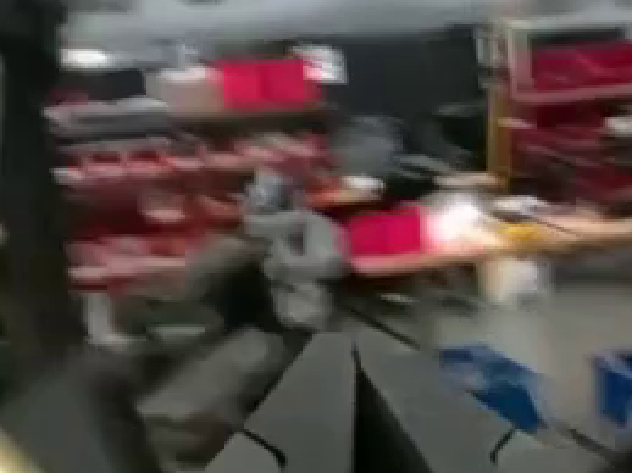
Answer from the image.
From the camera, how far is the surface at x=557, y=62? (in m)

Roughly 4.56 m.

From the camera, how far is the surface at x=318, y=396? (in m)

Roughly 0.08 m.

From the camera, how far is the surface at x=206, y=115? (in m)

Roughly 2.02 m.

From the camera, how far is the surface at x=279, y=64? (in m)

Roughly 2.08 m.

